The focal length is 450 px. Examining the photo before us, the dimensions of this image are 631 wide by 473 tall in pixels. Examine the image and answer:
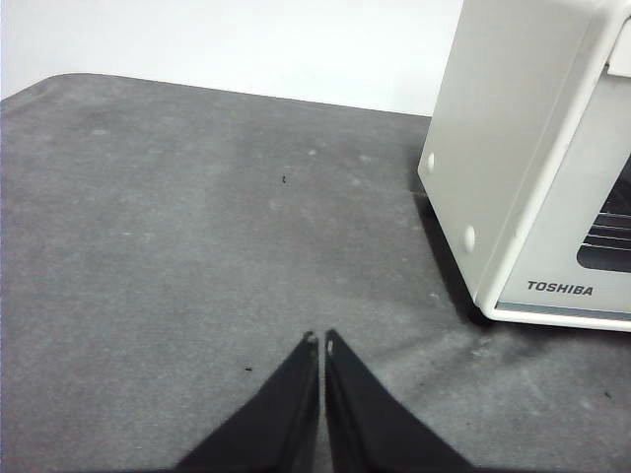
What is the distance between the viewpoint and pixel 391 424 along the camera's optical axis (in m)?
0.076

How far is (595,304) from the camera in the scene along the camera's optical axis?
27.3 cm

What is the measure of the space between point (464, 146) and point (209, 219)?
0.683ft

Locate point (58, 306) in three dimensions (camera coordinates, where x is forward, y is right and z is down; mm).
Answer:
(271, -159, 42)

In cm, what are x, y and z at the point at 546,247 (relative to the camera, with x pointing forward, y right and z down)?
(24.9, 12.4, 0.6)

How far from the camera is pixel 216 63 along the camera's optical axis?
2.091ft

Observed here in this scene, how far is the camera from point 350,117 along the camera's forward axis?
2.082 feet

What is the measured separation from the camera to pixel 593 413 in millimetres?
258

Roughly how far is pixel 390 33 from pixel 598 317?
0.480 m

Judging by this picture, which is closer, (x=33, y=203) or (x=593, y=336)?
(x=593, y=336)

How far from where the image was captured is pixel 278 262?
335 mm

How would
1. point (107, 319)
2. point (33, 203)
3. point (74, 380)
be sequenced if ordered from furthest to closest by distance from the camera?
point (33, 203) → point (107, 319) → point (74, 380)

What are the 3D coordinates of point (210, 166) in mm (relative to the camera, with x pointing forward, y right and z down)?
(453, -114, -72)

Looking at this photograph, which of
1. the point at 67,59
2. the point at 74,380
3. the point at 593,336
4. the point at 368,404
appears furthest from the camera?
the point at 67,59

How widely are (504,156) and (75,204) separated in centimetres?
32.2

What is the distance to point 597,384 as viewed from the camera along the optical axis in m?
0.277

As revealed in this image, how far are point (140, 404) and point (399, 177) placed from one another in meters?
0.349

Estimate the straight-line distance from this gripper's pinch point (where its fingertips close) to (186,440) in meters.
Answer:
0.129

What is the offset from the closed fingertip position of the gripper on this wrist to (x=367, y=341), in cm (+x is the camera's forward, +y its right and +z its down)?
(15.7, 2.7, 3.6)

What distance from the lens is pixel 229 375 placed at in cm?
24.6

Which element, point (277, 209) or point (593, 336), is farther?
point (277, 209)

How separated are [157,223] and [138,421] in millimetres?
177

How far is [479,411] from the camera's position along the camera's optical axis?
0.248 m

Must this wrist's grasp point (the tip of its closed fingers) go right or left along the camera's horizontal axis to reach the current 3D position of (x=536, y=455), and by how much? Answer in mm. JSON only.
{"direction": "right", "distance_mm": 109}

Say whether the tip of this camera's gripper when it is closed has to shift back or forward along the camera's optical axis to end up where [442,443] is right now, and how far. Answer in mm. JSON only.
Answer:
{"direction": "back", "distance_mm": 52}

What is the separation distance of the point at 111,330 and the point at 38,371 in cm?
4.0

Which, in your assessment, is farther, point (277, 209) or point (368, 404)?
point (277, 209)
